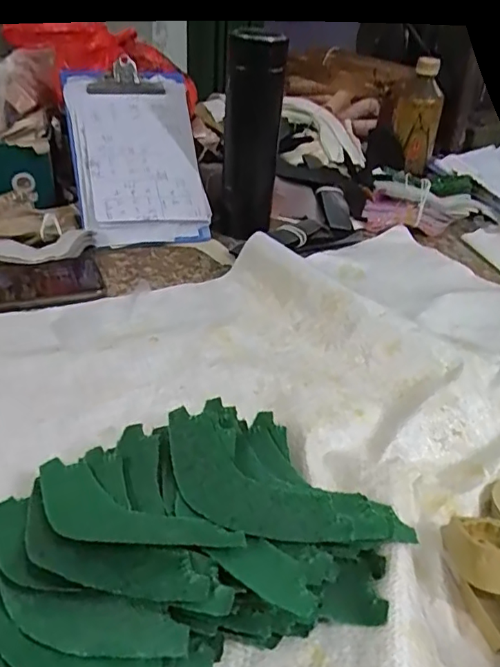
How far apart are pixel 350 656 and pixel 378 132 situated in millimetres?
783

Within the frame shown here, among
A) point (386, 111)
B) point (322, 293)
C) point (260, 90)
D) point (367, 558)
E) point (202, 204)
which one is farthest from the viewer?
point (386, 111)

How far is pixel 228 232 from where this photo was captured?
27.10 inches

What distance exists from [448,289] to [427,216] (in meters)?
0.16

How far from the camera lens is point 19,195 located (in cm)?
60.7

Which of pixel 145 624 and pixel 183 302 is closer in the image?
pixel 145 624

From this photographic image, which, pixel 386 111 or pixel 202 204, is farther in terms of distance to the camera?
pixel 386 111

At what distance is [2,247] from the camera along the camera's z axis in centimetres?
55.2

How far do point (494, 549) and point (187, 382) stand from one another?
9.72 inches

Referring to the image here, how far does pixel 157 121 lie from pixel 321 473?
1.643ft

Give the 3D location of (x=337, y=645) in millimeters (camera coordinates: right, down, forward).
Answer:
(45, 159, 272)

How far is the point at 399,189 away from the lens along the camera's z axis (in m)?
0.70

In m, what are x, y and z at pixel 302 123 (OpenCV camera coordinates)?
(0.088, -0.349, 0.887)

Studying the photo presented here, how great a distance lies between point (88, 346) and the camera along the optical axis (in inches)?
18.17

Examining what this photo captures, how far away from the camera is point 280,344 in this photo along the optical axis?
0.50m

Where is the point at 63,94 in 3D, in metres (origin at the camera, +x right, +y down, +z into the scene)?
(-0.239, -0.305, 0.681)

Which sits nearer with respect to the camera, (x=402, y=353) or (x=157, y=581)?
(x=157, y=581)

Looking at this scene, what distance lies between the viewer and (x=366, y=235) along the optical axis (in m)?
0.71

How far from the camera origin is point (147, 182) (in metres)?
0.65

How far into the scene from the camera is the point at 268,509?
287mm

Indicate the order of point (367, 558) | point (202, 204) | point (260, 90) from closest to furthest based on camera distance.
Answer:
point (367, 558), point (260, 90), point (202, 204)

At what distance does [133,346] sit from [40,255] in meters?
0.18

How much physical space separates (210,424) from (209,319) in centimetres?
19.2
